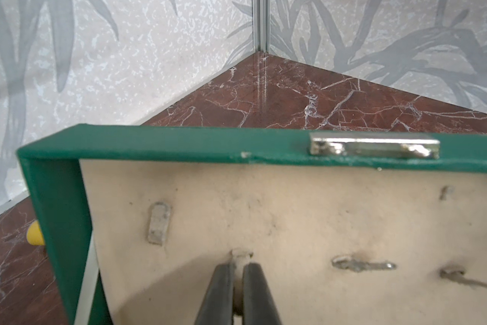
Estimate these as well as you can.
lateral delta fingertips to the lid hook at (241, 255)
Use millimeters.
Answer:
right by 2 millimeters
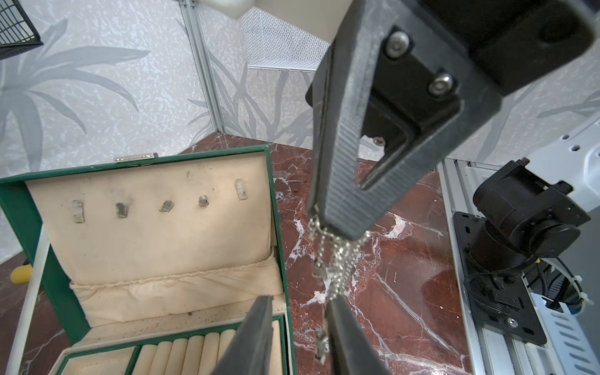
lateral delta fingertips to the jewelry box at (62, 292)
A. left by 239 millimeters
B. right by 239 millimeters
Answer:
A. left by 239 millimeters
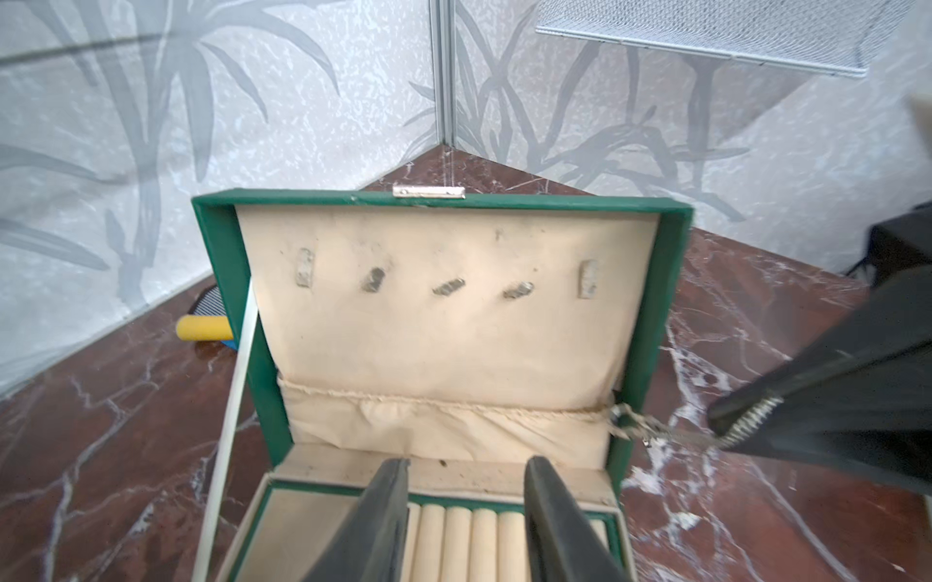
lateral delta fingertips to the jewelry box at (218, 242)
A. left by 125 millimeters
B. right by 125 millimeters
Answer:
A. left by 125 millimeters
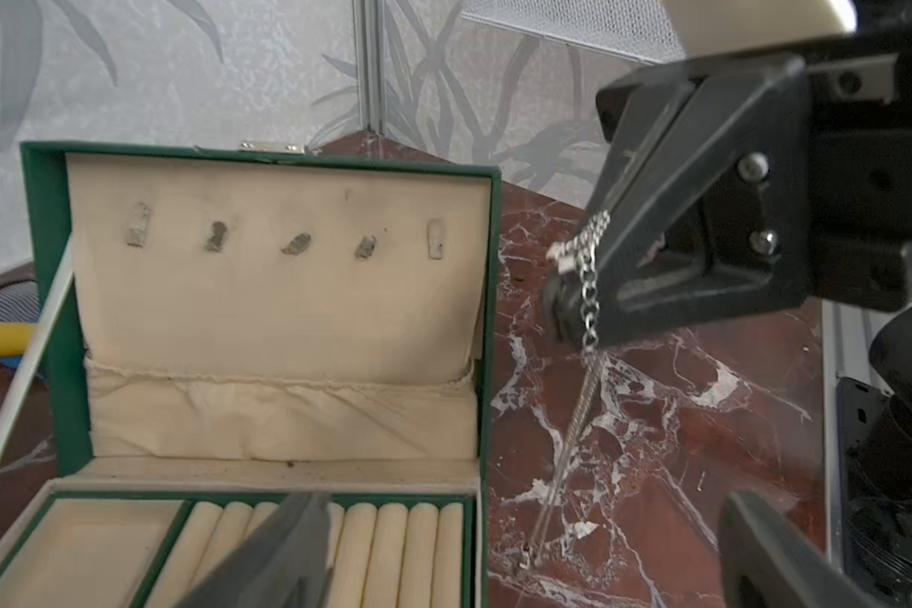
lateral delta fingertips to the white strap at (6, 408)
A. right by 238 millimeters
B. left by 238 millimeters
Answer:
B. left by 238 millimeters
